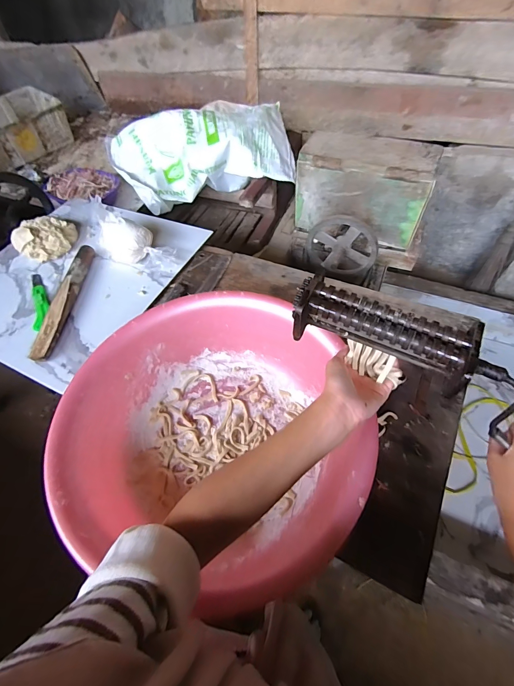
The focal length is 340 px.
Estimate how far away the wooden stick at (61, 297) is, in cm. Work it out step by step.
Edge pixels: (88, 245), (37, 361)
Actual size: about 26.9 cm
Size in pixels = sqrt((88 - 37)^2 + (361 - 245)^2) = 127 px
Distance = focal length * actual size / size in pixels = 340 * 26.9 / 127 = 72.0 cm
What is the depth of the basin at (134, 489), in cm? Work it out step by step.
Edge pixels: (43, 457), (378, 457)
Actual size: about 48.0 cm
Size in pixels = 378 - 43 = 335 px
Distance = focal length * actual size / size in pixels = 340 * 48.0 / 335 = 48.7 cm
